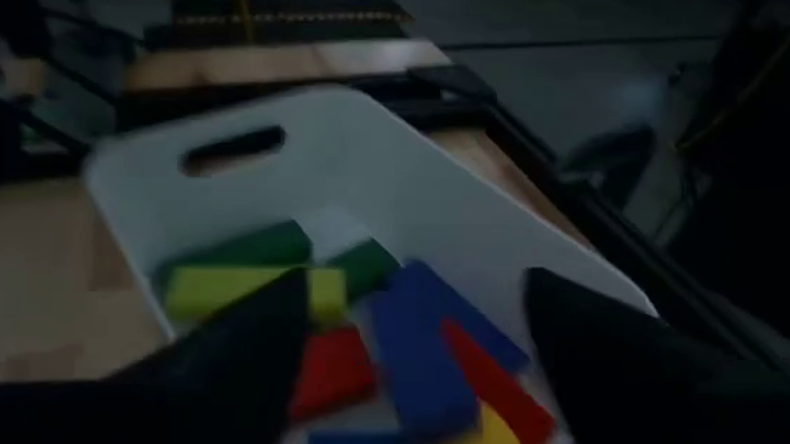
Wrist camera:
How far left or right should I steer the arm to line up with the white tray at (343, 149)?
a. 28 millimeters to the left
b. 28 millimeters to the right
a. 28 millimeters to the left
